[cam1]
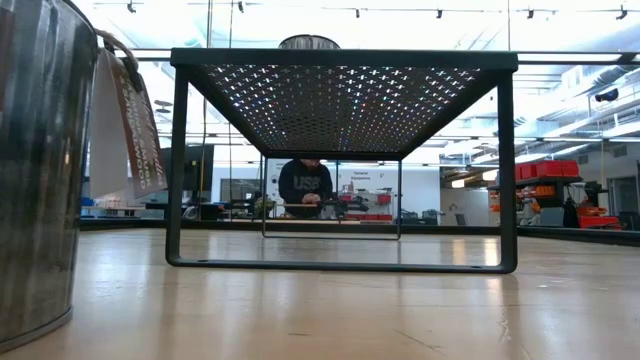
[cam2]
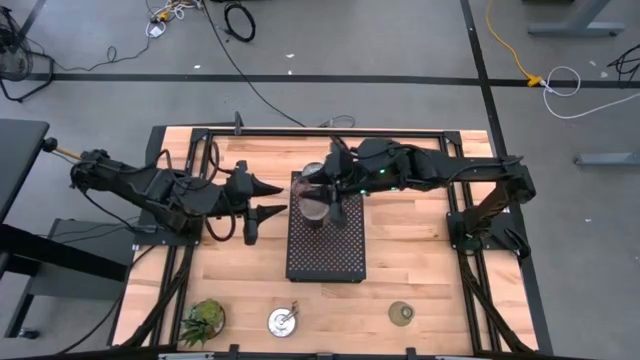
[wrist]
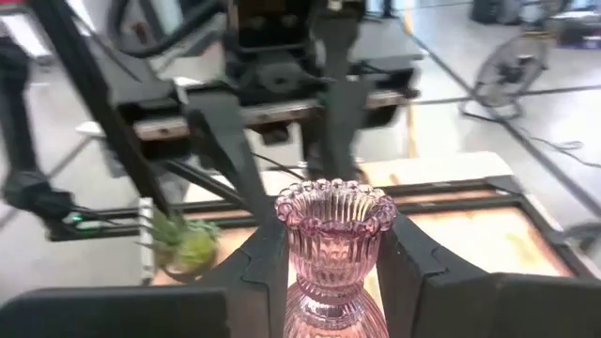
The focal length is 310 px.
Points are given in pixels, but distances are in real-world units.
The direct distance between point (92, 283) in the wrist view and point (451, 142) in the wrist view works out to 2.47 meters.
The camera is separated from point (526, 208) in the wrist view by 0.59 meters.
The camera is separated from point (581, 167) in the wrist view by 1.91 meters.
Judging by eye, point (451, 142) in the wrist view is 2.29 meters from the camera.
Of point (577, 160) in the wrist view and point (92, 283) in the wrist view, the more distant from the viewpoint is point (577, 160) in the wrist view.
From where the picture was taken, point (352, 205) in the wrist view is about 0.11 meters away.
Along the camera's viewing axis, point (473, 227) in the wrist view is 0.58 meters out.
